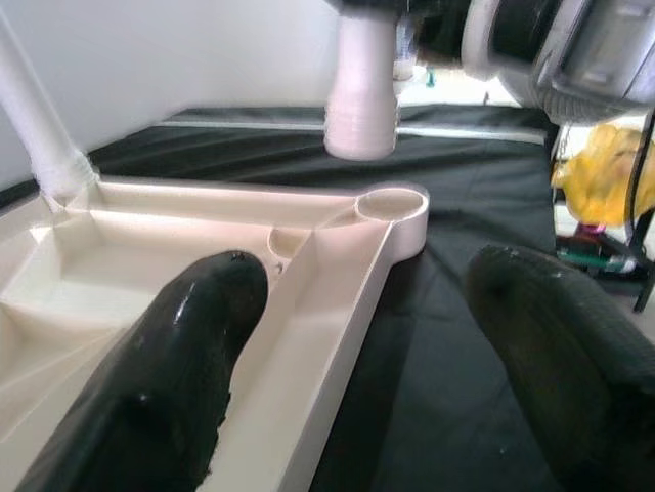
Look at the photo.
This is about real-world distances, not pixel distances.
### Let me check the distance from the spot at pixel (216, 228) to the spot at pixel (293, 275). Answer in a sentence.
The distance separating the spot at pixel (216, 228) and the spot at pixel (293, 275) is roughly 0.091 m.

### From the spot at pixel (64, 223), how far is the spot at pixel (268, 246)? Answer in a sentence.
Going straight from the spot at pixel (64, 223) to the spot at pixel (268, 246) covers 0.172 m.

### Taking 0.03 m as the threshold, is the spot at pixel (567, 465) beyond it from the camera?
Yes

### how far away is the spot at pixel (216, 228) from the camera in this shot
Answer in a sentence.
The distance between the lens and the spot at pixel (216, 228) is 0.321 m.

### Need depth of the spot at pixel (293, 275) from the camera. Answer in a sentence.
The camera depth at the spot at pixel (293, 275) is 0.266 m.

